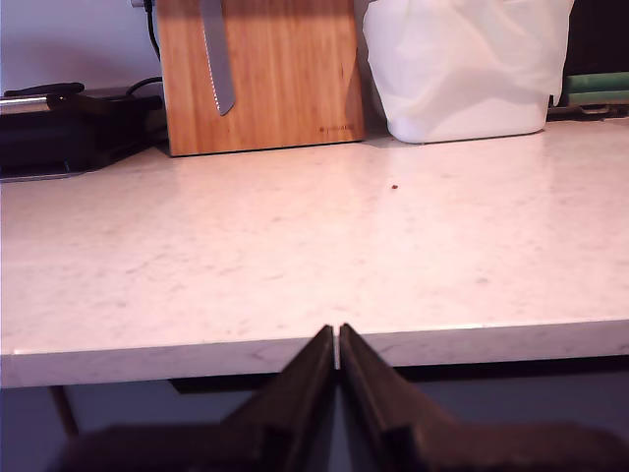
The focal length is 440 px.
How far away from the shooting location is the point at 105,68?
71.0cm

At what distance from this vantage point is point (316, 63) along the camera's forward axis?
56.2 centimetres

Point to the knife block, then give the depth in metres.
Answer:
(261,75), 0.566 metres

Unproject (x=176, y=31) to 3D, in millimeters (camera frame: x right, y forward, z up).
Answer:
(-183, 548, 262)

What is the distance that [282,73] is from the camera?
565mm

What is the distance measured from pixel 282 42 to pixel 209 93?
11.3 centimetres

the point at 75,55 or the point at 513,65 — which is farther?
the point at 75,55

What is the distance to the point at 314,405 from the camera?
3.59 inches

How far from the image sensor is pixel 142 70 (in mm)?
711

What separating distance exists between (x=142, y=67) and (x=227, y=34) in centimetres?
23.6

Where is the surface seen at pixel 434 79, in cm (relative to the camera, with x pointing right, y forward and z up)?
(12.4, 50.6, 18.8)

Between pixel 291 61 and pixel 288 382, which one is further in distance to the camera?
pixel 291 61

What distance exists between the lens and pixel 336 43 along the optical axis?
0.554m

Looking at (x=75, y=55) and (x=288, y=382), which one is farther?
(x=75, y=55)

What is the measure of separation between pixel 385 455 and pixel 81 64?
2.675ft

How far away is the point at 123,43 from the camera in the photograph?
27.45 inches

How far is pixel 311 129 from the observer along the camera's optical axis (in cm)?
59.0

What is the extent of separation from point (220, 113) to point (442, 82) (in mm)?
280
